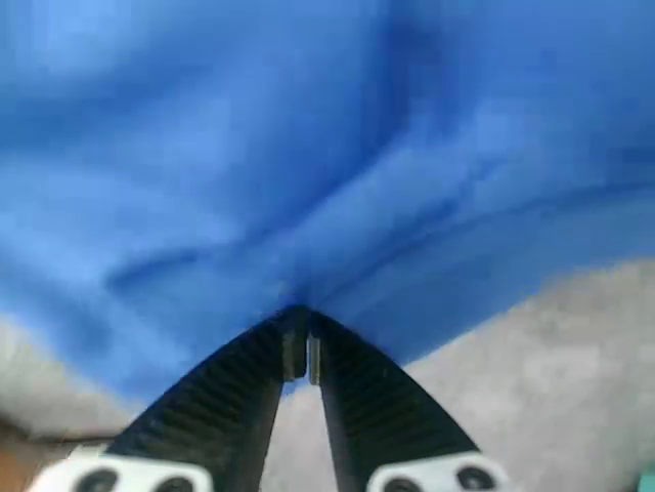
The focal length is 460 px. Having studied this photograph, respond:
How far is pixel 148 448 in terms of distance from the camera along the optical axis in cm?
8.0

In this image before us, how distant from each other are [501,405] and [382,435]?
0.264 feet

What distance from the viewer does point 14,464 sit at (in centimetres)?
22.3

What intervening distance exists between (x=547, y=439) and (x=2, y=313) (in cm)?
18.8

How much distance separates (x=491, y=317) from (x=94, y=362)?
0.128 meters

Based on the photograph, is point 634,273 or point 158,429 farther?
point 634,273

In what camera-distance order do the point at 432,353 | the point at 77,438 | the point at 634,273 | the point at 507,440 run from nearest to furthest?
the point at 634,273 → the point at 432,353 → the point at 507,440 → the point at 77,438

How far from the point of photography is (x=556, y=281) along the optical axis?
118 mm

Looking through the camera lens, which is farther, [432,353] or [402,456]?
[432,353]

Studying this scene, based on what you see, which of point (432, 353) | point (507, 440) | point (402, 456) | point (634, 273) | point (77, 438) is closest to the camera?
point (402, 456)

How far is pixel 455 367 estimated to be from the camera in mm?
143

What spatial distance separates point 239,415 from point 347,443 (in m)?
0.022

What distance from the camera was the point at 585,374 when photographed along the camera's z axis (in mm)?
138

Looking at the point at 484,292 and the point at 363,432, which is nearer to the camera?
the point at 363,432

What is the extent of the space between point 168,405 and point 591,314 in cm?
10.7

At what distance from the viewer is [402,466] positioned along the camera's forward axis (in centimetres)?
7.8

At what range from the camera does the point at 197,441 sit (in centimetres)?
8.3

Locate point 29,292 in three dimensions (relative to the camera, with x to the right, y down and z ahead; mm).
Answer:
(-97, 14, 145)

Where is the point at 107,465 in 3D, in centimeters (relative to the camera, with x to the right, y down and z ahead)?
(-3.6, 3.5, 7.3)

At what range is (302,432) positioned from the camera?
0.175 m

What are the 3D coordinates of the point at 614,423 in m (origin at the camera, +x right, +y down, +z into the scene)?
(0.090, 0.057, 0.150)

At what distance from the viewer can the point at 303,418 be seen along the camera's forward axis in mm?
170

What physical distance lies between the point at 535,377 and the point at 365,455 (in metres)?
0.081
